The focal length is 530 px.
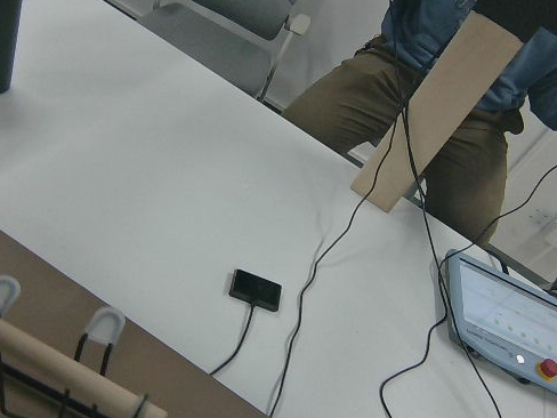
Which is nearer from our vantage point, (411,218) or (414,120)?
(414,120)

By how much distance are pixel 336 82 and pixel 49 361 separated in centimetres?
106.6

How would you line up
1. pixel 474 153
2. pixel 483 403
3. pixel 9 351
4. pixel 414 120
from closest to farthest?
pixel 9 351 < pixel 483 403 < pixel 414 120 < pixel 474 153

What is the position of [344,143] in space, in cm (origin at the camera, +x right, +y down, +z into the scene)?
(15.6, -15.6, 125.5)

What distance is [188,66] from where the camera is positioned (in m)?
1.120

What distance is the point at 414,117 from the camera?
93.4 cm

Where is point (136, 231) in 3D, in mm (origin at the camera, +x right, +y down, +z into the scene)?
(-197, 31, 740)

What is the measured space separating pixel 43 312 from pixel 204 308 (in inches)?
9.50

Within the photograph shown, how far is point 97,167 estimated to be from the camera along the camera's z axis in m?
0.795

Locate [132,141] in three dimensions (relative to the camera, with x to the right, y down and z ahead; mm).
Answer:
(-237, -111, 871)

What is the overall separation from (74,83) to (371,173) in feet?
1.824

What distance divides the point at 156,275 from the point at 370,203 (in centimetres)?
49.4

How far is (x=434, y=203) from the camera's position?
47.95 inches

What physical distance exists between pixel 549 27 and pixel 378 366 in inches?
22.23

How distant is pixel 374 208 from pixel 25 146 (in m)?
0.621

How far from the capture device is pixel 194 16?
203.2cm

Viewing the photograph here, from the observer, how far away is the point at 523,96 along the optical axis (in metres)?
1.310

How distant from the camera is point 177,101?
101.0 centimetres

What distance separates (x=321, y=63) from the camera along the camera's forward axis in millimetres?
2306

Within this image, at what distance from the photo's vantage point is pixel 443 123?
36.27 inches

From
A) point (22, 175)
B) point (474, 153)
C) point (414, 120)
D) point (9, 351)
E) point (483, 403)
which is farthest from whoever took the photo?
point (474, 153)

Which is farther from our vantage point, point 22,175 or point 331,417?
point 22,175

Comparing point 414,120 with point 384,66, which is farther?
point 384,66
